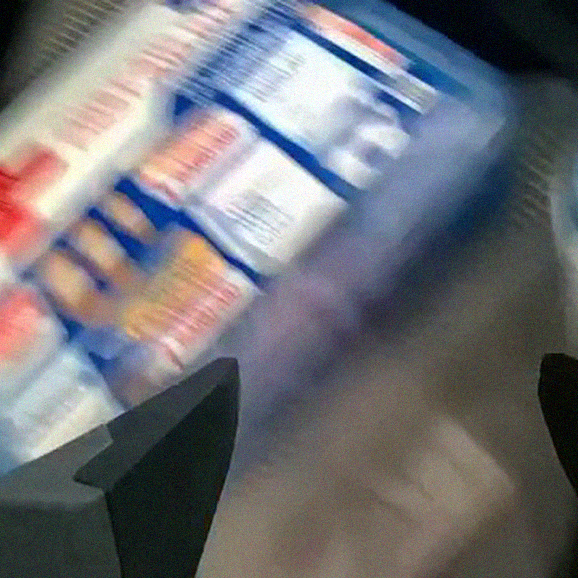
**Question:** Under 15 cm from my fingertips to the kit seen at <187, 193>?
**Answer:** yes

